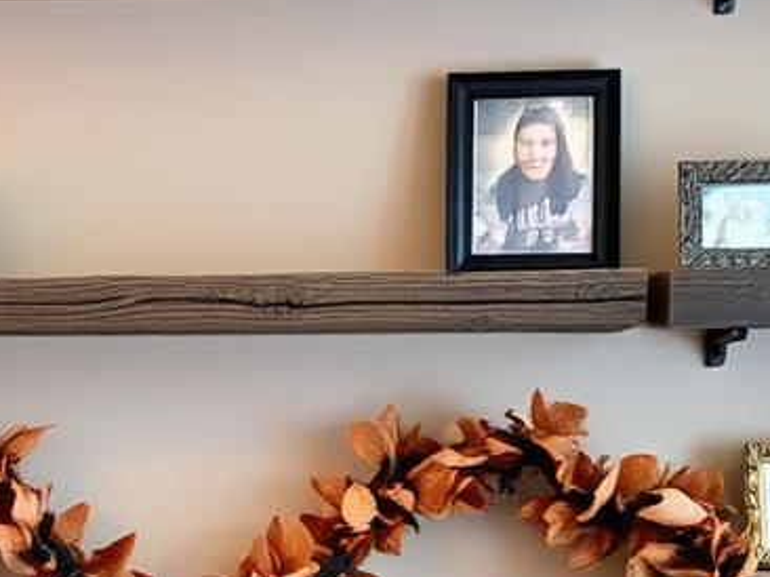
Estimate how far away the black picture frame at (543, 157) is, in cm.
279.3
